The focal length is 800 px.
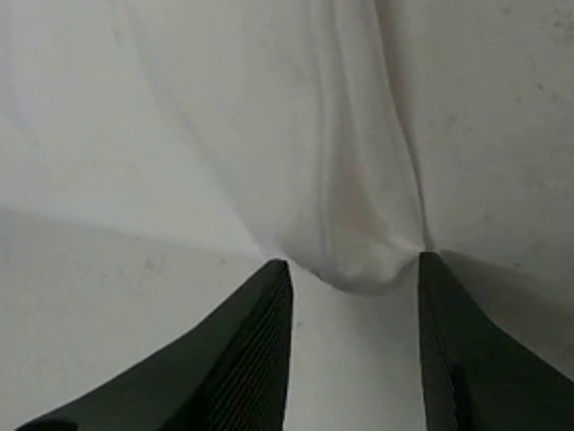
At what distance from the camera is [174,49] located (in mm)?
188

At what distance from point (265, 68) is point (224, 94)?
16mm

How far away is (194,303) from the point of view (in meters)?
0.207

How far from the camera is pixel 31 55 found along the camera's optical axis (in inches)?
9.52

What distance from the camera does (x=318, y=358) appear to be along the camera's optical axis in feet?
0.587

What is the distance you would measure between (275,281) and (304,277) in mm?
44

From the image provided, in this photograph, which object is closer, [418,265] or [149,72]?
[418,265]

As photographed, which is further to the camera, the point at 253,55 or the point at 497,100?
the point at 253,55

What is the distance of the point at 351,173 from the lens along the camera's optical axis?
0.505ft

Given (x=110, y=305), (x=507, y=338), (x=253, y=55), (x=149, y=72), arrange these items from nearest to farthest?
(x=507, y=338), (x=253, y=55), (x=149, y=72), (x=110, y=305)

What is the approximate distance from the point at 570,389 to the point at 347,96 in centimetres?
8.1

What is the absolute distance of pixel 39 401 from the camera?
293 mm

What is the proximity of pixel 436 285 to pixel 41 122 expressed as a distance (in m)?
0.160

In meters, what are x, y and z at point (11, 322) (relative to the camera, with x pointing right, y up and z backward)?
(-0.096, -0.037, -0.296)

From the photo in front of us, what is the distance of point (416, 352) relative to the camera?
0.516 ft

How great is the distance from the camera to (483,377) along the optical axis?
0.087 meters

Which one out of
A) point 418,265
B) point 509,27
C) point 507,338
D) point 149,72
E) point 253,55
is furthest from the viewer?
point 149,72

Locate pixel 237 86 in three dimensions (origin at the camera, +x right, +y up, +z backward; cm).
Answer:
(-1.0, 2.8, -17.4)

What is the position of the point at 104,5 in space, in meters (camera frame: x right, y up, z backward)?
(-0.046, 0.054, -0.206)

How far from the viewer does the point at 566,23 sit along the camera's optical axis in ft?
0.388

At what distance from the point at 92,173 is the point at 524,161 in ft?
0.450

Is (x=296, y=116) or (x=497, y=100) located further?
(x=296, y=116)

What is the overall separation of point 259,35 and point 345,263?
5.0 cm
